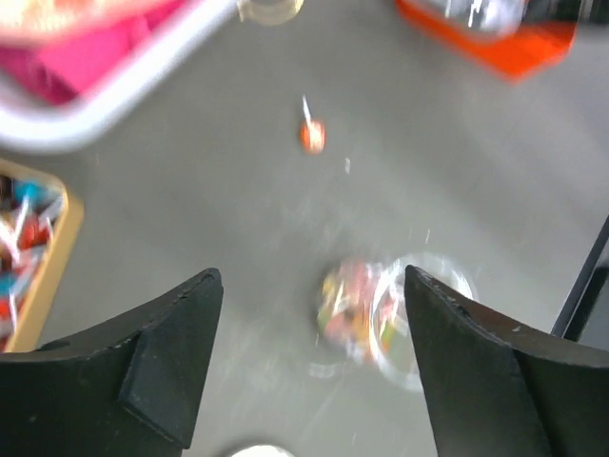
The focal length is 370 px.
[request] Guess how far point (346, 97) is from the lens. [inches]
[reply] Depth: 13.7 in.
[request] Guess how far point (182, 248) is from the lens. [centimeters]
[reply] Close to 28.5 cm.
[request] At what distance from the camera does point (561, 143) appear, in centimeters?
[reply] Maybe 45.2 cm.
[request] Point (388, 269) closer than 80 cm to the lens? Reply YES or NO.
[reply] YES
